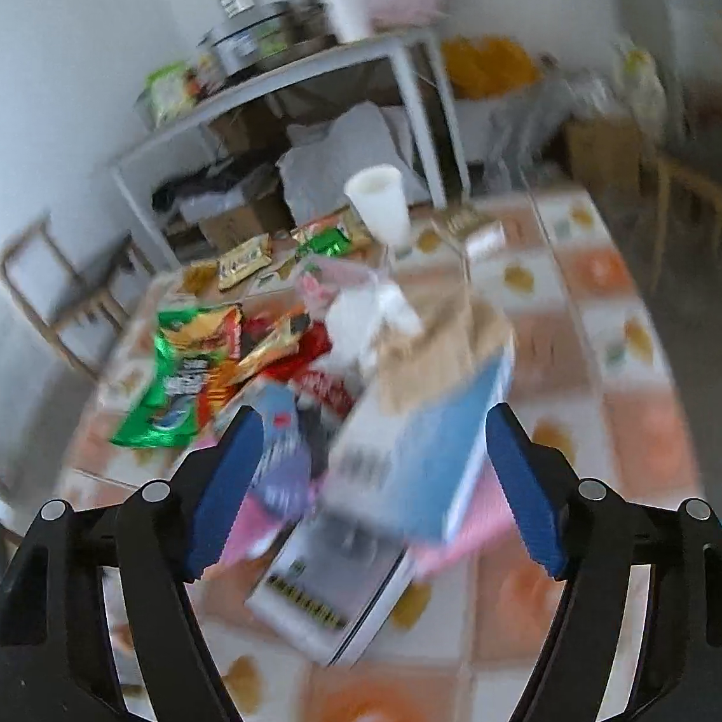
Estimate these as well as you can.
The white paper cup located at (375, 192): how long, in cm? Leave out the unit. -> 10.5
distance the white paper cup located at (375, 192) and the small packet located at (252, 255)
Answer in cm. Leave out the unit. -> 21.9
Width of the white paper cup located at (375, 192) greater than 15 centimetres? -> No.
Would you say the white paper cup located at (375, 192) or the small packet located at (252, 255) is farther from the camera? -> small packet
